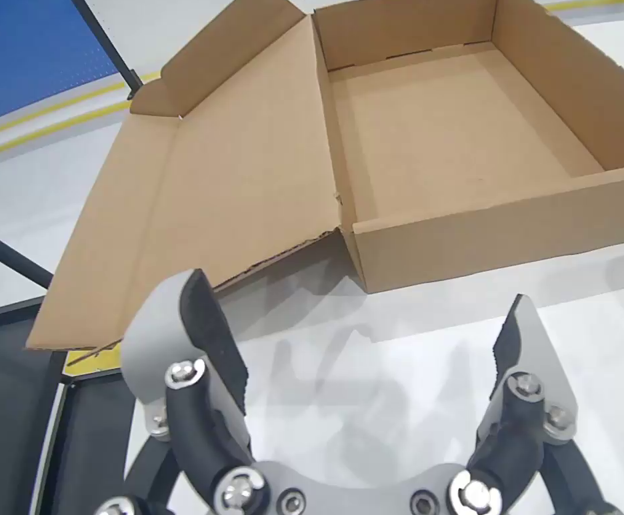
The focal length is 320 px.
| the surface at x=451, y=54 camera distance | 36.6 cm |
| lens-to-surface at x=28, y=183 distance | 145.4 cm |
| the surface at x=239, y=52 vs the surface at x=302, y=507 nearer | the surface at x=302, y=507 |
